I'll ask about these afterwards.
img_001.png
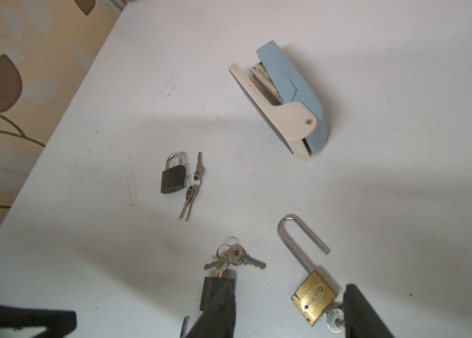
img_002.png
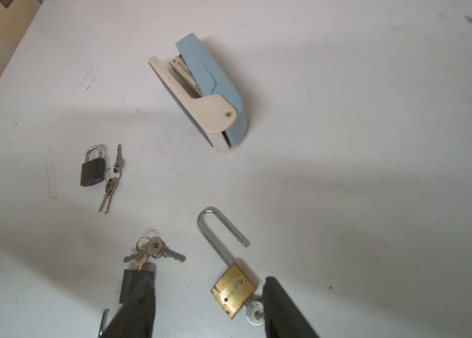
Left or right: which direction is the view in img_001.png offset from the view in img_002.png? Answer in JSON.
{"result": "left"}
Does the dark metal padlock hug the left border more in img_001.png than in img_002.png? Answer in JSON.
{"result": "no"}
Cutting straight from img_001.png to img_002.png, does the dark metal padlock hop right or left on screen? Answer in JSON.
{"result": "left"}
